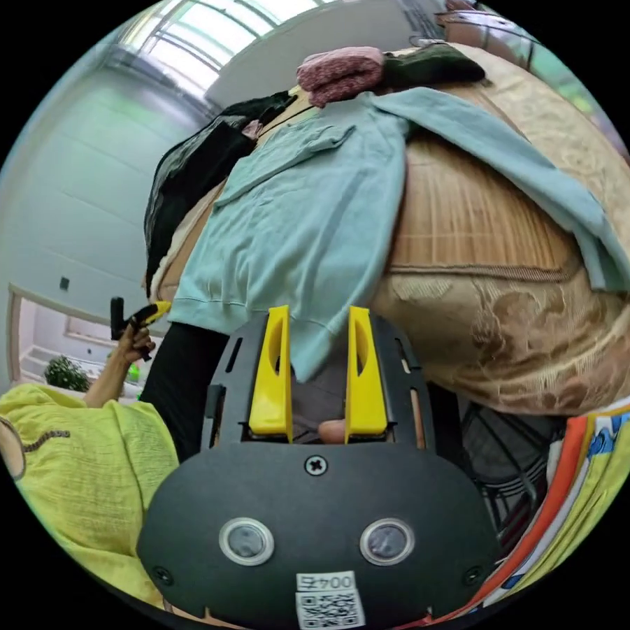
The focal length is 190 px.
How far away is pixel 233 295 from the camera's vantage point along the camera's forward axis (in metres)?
0.355

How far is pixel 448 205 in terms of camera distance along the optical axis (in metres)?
0.176

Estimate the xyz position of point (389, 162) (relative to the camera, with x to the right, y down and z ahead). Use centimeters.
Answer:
(11.7, -24.1, 23.8)

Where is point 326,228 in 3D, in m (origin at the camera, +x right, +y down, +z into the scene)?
(0.016, -0.124, 0.266)

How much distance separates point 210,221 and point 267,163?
0.867 ft

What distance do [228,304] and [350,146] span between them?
0.403 metres

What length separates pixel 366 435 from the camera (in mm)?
60

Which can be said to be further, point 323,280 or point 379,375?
point 323,280

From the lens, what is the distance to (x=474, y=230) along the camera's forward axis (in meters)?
0.154

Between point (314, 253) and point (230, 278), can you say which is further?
point (230, 278)

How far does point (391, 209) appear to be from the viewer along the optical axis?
7.83 inches

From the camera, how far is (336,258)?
0.801 feet

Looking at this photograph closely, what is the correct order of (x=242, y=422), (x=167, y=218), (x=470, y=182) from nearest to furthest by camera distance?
(x=242, y=422) < (x=470, y=182) < (x=167, y=218)

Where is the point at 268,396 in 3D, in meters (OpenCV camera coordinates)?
(-0.018, 0.031, 0.069)

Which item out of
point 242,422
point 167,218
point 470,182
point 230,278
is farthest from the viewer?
point 167,218

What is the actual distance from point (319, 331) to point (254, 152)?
2.596ft

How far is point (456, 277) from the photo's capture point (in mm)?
160

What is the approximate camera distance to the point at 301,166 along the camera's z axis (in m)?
0.362

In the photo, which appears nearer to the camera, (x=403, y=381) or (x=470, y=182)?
(x=403, y=381)

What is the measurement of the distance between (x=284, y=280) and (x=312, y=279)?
0.049 m

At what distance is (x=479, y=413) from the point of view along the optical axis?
40.0cm

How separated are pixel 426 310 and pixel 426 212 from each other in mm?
119

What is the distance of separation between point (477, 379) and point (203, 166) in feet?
3.681
